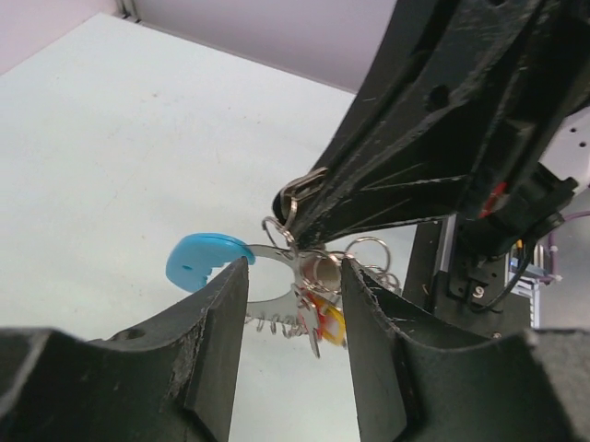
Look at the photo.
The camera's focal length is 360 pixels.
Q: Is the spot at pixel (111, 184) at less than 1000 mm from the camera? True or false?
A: true
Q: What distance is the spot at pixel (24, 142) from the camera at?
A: 511 mm
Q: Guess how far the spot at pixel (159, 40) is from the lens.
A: 689 mm
